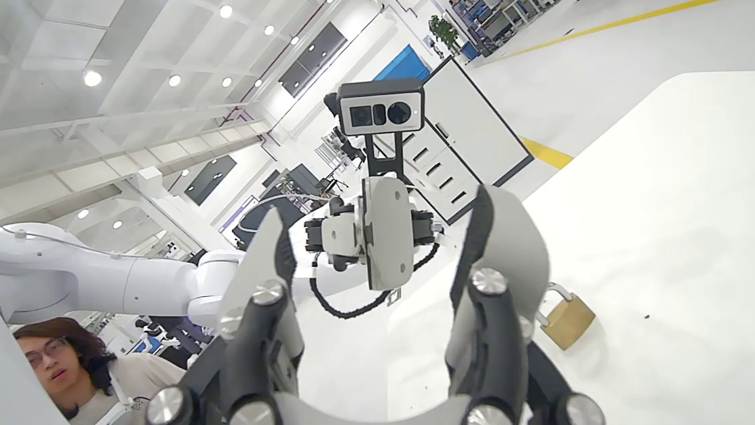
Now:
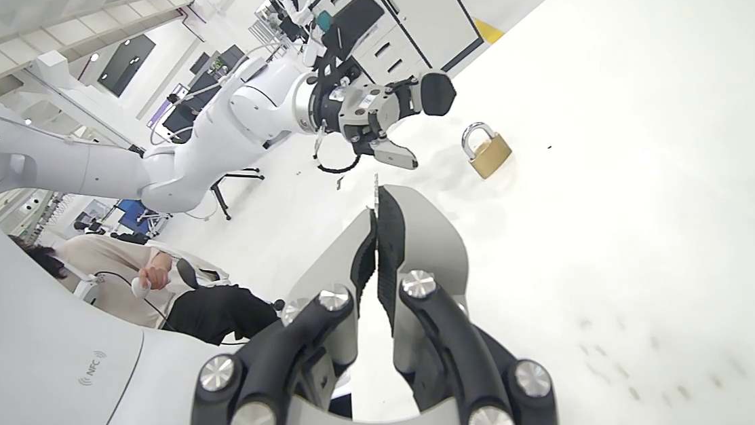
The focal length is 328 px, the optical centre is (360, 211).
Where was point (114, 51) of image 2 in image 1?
[202, 168]
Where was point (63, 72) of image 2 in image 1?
[157, 184]
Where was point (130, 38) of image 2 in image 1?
[217, 158]
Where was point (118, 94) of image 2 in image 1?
[199, 203]
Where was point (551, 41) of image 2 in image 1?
[623, 180]
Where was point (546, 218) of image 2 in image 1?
out of view
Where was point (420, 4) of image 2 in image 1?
[471, 129]
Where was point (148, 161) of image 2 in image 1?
[193, 290]
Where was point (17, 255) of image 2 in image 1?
[41, 392]
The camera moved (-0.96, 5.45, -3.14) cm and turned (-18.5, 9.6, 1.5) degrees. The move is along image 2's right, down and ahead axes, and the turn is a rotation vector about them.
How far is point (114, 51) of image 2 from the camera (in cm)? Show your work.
Same point in image 1: (202, 168)
Lens distortion: too large to triangulate
Depth: about 482.0 cm
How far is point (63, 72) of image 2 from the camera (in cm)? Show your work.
Same point in image 1: (157, 184)
Lens distortion: too large to triangulate
Depth: about 356.5 cm
